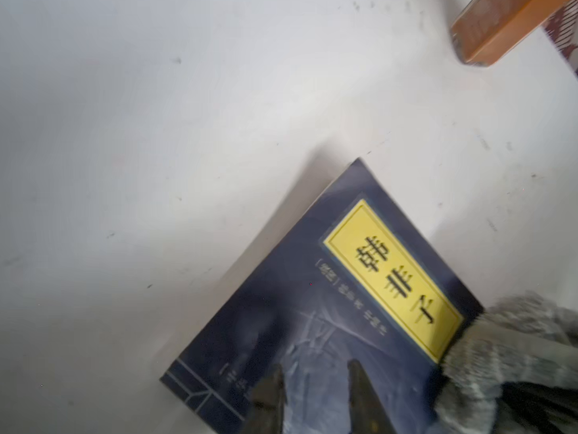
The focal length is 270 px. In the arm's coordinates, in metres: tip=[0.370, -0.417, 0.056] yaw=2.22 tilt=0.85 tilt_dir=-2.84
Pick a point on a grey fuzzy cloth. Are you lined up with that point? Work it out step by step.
Grey fuzzy cloth: pixel (511, 360)
Where the gripper would land, going straight down: (290, 361)
Error right in the image ≈ 0.094 m
Error up in the image ≈ 0.000 m
Image right, in the arm's axes = (cos(yaw), sin(yaw)) = (cos(2.22), sin(2.22)) = (-0.605, 0.797)
Image up, in the arm's axes = (-sin(yaw), cos(yaw)) = (-0.797, -0.605)
Move = error right × image right + error up × image up = 0.094 × (-0.605, 0.797) + 0.000 × (-0.797, -0.605) = (-0.057, 0.075) m
Target = tip + move = (0.370, -0.417) + (-0.057, 0.075) = (0.313, -0.342) m
Distance to move = √((-0.057)² + 0.075²) = 0.094 m
Lined up (within 0.02 m)? 0.094 ≥ 0.02, so no
